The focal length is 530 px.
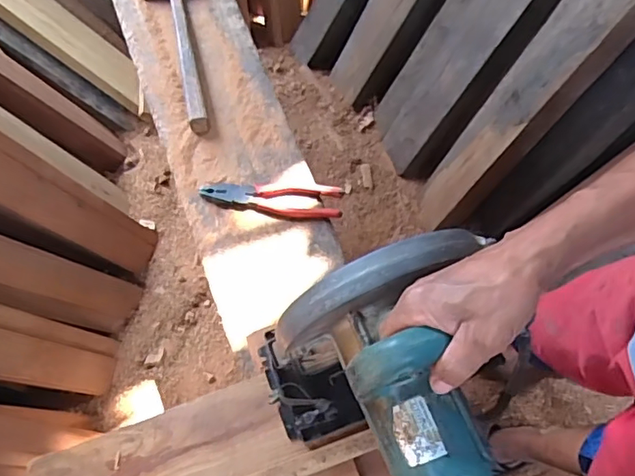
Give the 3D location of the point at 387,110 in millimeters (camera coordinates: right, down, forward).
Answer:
(172, -309, 1356)

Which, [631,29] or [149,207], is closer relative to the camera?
[631,29]

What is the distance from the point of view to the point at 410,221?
135.3 cm

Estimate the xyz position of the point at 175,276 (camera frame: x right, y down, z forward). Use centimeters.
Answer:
(-28.0, 7.7, 103.9)

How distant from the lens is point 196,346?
95.7cm

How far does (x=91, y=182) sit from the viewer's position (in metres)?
1.075

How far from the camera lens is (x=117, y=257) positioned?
1.015 m

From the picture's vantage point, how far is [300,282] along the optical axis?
0.689 meters

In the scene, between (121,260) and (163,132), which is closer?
(163,132)

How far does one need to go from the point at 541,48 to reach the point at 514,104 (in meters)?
0.107

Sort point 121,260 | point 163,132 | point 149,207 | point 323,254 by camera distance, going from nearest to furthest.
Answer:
point 323,254 < point 163,132 < point 121,260 < point 149,207

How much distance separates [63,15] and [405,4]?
2.433 feet

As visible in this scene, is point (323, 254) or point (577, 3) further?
point (577, 3)

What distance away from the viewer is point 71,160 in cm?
104.2

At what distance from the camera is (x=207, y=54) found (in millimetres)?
816

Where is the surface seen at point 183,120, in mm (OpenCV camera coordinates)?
(-192, -165, 777)

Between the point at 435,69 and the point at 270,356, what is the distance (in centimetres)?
87.1

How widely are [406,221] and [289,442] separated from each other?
88.0cm

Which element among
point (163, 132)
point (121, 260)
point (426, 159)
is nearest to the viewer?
point (163, 132)

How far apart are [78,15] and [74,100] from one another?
0.651ft

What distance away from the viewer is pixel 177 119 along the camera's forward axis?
77.8 centimetres

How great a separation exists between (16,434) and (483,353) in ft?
2.055

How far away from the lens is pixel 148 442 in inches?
21.73
